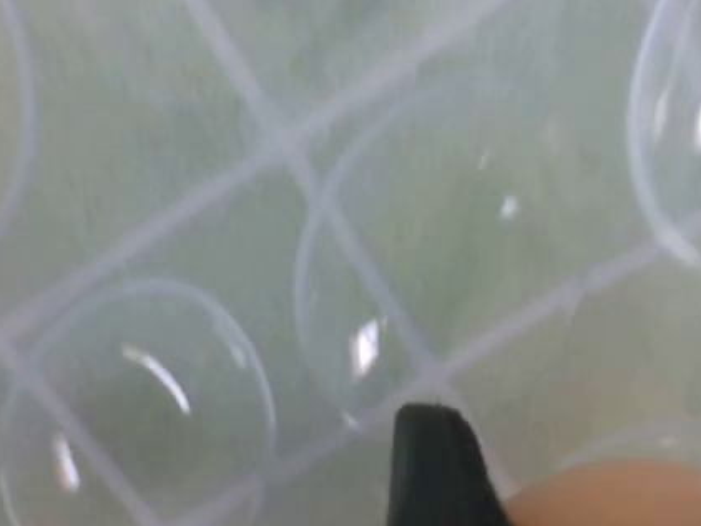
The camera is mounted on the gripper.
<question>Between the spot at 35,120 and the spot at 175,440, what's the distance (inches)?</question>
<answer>Just about 2.0in.</answer>
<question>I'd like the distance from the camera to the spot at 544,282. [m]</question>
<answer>It's roughly 0.147m from the lens.</answer>
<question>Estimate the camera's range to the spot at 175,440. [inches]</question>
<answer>The depth is 5.9in.</answer>
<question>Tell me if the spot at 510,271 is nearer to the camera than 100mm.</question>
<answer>no</answer>
